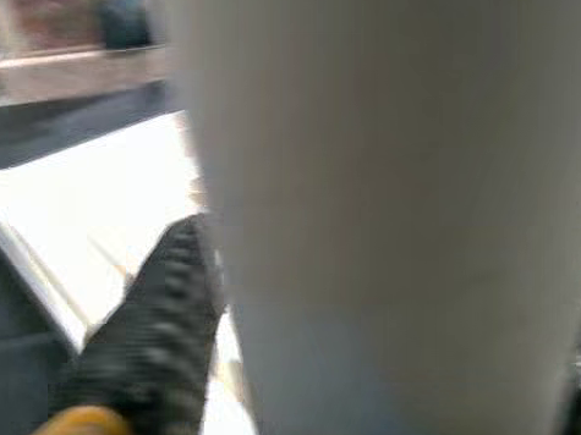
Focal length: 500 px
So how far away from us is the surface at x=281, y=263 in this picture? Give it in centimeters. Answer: 5.9 cm
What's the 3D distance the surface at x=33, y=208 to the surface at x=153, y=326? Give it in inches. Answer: 13.3 in
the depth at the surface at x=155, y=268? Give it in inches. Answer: 3.1 in
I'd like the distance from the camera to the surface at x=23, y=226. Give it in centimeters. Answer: 33.6 cm
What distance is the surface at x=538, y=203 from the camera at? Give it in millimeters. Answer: 50 mm
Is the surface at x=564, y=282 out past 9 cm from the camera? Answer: no
